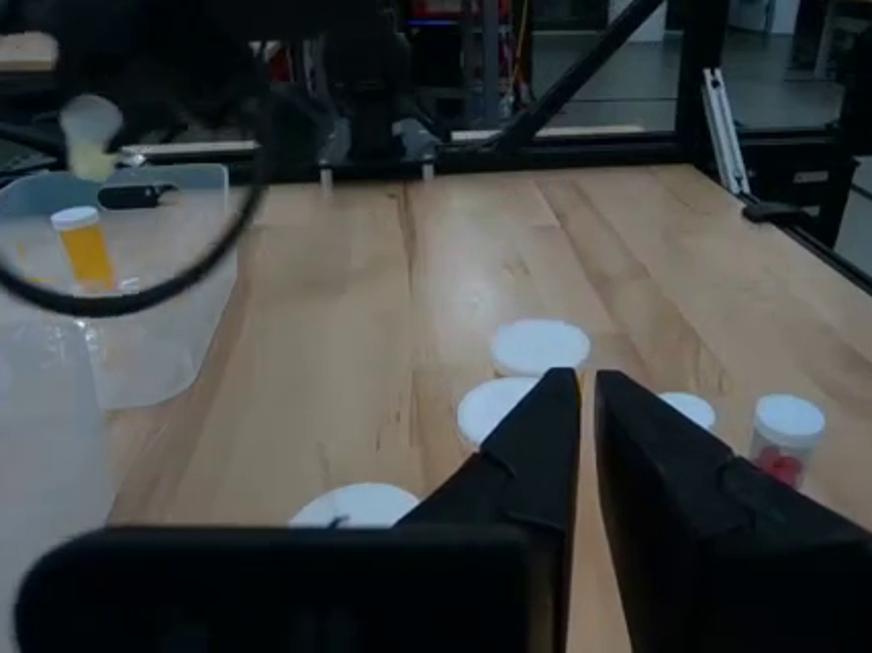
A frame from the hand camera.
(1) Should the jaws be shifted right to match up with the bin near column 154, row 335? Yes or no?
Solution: no
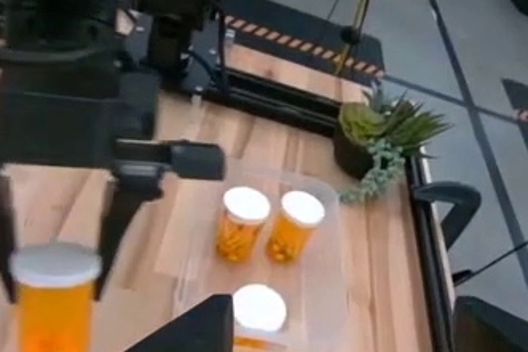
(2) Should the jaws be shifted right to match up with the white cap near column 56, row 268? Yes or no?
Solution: no
